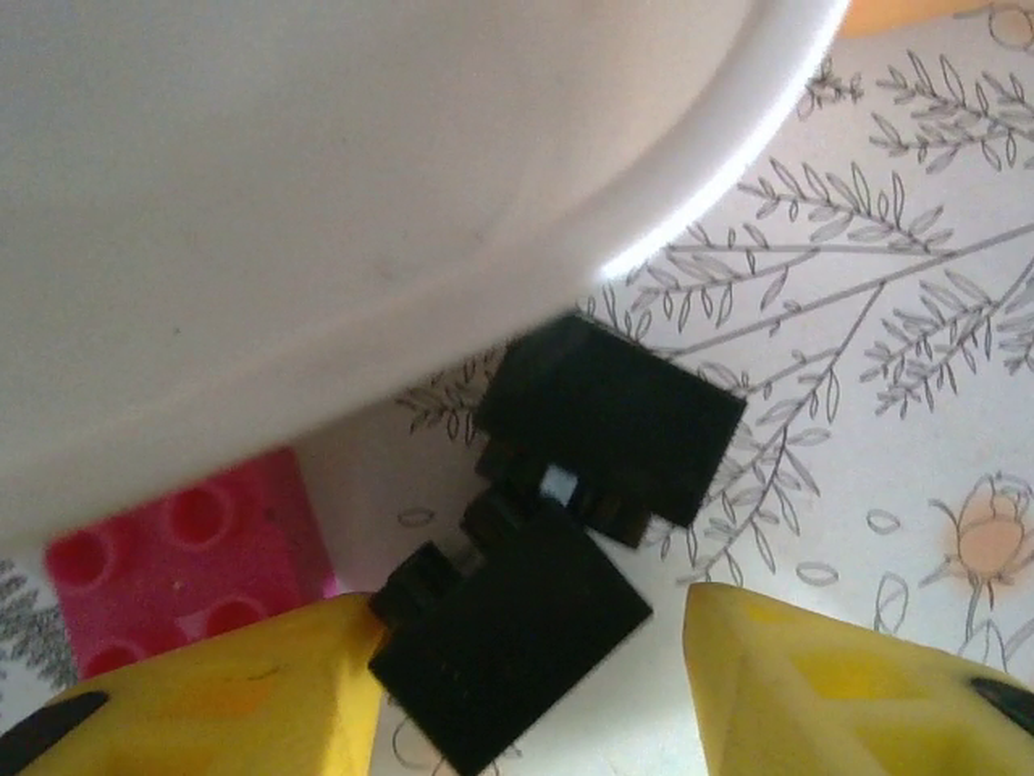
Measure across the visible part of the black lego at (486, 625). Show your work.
Actual size ≈ 3.2 cm
Opposite edges: (401, 705), (585, 535)
Size in the image = √((585 - 401)² + (705 - 535)²) = 251 px
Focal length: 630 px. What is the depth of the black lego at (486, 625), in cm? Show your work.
Distance from the camera = focal length · actual size / size in the image = 630 · 3.2 / 251 = 8.0 cm
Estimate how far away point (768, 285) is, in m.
0.116
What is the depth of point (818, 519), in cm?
11.3
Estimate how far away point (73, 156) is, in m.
0.109
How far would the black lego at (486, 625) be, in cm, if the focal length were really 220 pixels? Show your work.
Distance from the camera = focal length · actual size / size in the image = 220 · 3.2 / 251 = 2.8 cm
